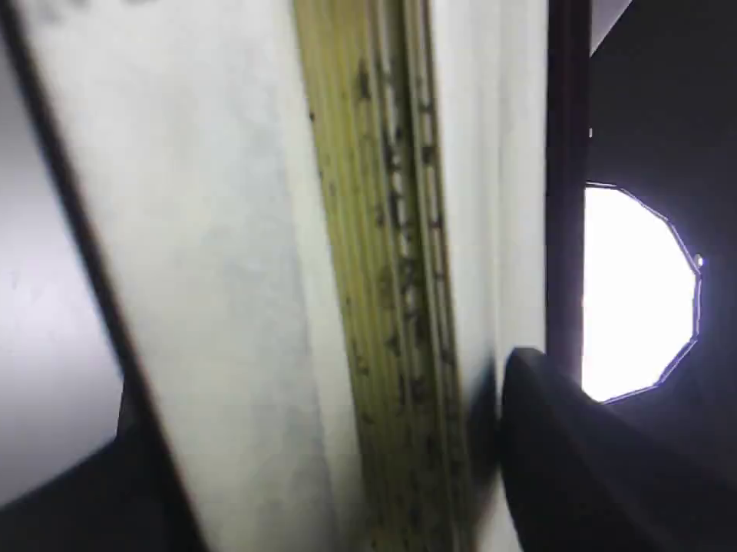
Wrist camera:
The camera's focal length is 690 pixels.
Q: Tell me if the surface at (563, 378) is beyond 0.08 meters from the camera. True or false?
A: True.
Q: For this image, determine the depth of the surface at (681, 399). Use m. Roughly is fine.
A: ~4.41 meters.
Q: How far is the surface at (704, 244) beyond the surface at (213, 396) as seen from the camera? Use m. Roughly is fine.
A: ~3.60 meters.
Q: What's the depth of the surface at (631, 175) in this frame? Use m. Roughly is fine.
A: ~3.65 meters.
Q: what is distance of the surface at (510, 395) to the camera
Use m. Roughly is fine.
A: ~0.11 meters.
Q: the surface at (387, 348) further than 0.07 meters from cam
True or false?
A: True.
